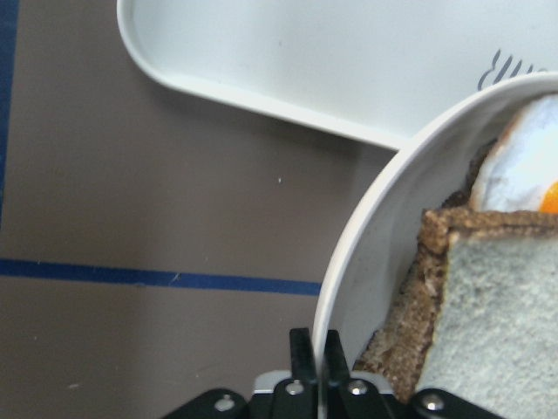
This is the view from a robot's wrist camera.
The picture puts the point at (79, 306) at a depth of 24.1cm.
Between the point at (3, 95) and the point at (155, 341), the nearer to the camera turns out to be the point at (3, 95).
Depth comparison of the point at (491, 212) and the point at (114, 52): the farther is the point at (114, 52).
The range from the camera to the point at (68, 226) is 22.8cm.
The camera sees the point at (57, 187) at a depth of 22.2cm.
